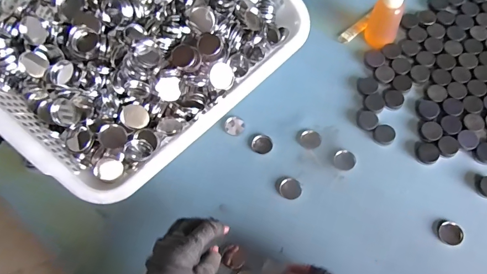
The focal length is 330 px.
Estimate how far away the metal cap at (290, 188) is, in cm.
51.9
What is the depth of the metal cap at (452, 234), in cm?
48.4
